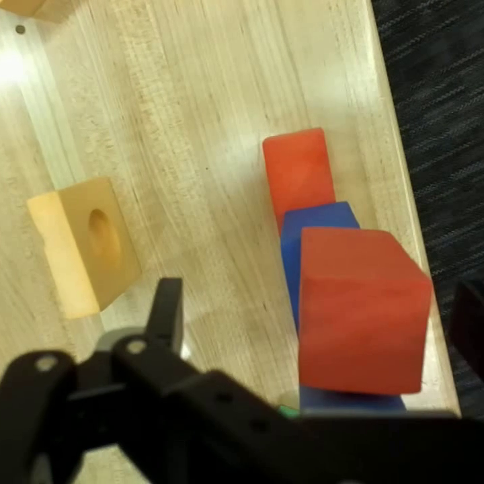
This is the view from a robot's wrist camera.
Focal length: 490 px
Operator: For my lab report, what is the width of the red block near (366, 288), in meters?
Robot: That'd be about 0.038 m.
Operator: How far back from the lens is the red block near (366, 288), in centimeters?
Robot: I'd estimate 14.7 cm.
